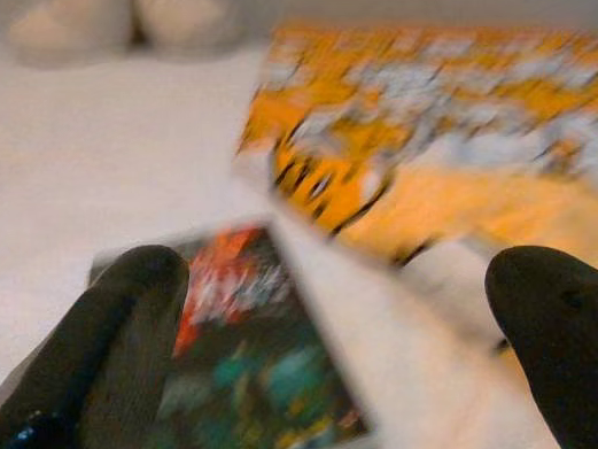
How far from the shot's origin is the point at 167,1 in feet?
3.032

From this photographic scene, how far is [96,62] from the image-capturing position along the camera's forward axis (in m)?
0.852

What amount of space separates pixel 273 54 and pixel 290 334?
27.69 inches

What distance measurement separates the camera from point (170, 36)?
94.6 centimetres

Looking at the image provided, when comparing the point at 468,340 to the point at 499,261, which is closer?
the point at 499,261

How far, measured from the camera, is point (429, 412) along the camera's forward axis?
0.239 meters

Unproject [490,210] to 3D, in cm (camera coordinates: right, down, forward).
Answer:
(13.3, -0.9, 31.9)

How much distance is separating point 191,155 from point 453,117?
1.086 ft

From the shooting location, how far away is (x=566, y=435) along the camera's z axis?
0.257 ft

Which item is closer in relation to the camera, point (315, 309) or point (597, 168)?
point (315, 309)

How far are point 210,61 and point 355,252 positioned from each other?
62.9 centimetres

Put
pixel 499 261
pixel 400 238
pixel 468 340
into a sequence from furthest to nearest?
1. pixel 400 238
2. pixel 468 340
3. pixel 499 261

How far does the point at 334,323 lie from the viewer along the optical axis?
0.290 m

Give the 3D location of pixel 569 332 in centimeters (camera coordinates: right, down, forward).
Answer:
(4.4, 1.8, 7.5)

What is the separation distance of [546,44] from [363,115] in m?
0.612

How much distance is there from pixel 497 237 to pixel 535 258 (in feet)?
0.699

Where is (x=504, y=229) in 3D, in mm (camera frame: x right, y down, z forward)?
(133, 3, 297)

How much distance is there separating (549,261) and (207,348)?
21.0 centimetres

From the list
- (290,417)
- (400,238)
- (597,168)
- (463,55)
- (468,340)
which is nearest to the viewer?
(290,417)

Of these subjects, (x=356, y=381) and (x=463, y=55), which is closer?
(x=356, y=381)

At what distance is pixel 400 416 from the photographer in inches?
9.32

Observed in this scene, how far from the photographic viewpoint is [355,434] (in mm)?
218

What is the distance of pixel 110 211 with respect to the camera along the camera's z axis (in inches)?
16.20
